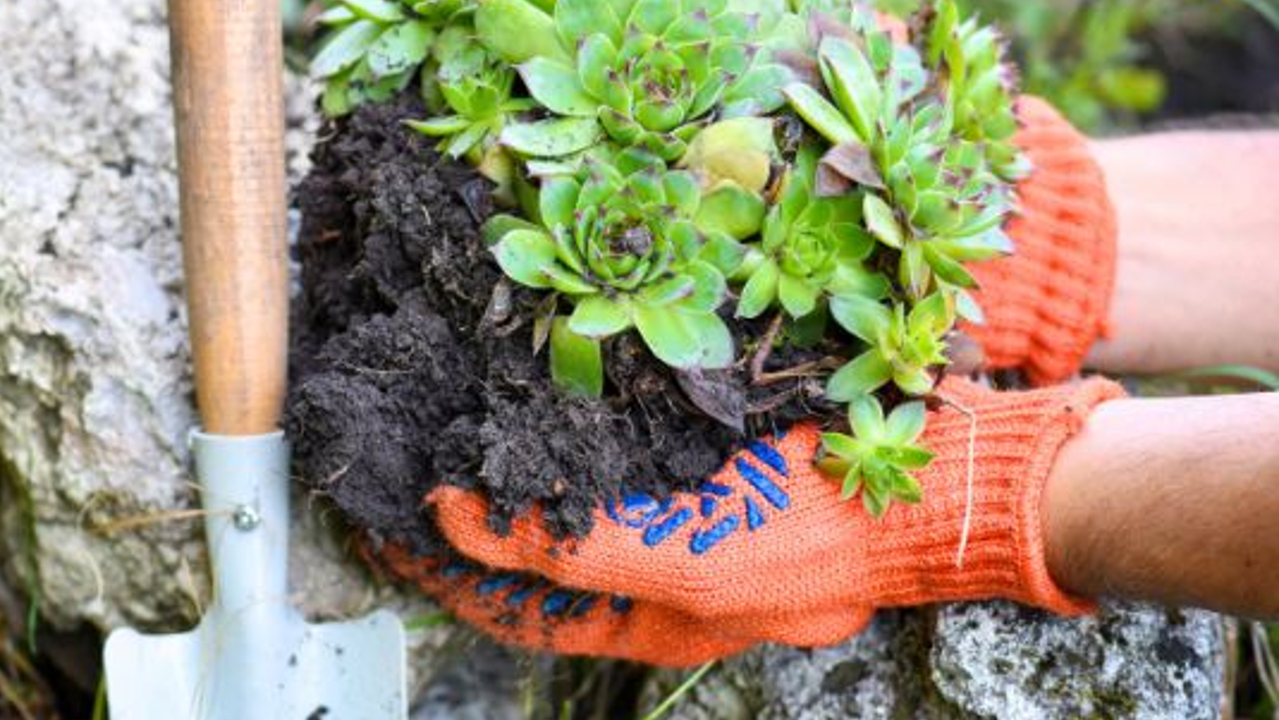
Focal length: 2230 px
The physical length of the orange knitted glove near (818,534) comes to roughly 22.5 cm.
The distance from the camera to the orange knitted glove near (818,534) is 74.7 cm.
